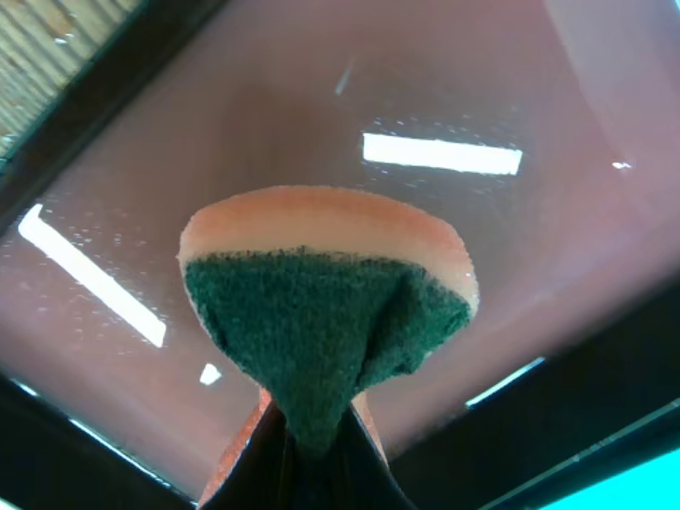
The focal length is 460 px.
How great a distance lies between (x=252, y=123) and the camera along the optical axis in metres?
0.140

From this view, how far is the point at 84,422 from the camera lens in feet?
0.594

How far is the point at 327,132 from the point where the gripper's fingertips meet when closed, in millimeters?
87

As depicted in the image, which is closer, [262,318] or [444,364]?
[262,318]

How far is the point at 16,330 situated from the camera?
6.30 inches

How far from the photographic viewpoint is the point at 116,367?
172 millimetres

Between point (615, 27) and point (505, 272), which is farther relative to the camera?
point (505, 272)

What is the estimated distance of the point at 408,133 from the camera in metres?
0.146

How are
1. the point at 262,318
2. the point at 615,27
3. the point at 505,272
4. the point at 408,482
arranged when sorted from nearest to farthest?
the point at 262,318
the point at 615,27
the point at 505,272
the point at 408,482

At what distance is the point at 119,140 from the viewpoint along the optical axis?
0.448 ft

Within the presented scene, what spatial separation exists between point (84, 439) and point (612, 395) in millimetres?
202

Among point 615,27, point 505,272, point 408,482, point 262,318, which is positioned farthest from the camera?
point 408,482

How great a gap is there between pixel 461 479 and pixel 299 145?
5.49 inches

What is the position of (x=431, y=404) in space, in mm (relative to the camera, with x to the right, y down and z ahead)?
(38, 62, 194)

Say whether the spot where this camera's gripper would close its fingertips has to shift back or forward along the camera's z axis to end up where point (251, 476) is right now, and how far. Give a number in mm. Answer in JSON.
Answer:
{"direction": "back", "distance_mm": 34}

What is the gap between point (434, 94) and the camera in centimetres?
14.2

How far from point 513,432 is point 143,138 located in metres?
0.169

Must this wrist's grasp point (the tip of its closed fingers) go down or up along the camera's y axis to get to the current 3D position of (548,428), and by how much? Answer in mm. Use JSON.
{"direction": "down", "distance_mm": 29}

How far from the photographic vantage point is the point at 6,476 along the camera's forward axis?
0.150 meters

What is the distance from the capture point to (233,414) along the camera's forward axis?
0.188 m

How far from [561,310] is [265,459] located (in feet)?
0.487

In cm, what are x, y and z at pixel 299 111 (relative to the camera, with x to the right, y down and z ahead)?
(-1.3, -4.4, 14.0)

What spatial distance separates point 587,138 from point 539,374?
92mm

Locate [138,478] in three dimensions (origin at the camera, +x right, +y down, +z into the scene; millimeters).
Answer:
(-87, 96, 191)

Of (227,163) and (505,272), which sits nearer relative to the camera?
(227,163)

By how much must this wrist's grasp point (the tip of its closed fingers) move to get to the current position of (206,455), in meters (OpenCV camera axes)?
(-0.051, 0.053, 0.101)

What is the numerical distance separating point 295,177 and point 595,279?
0.117 meters
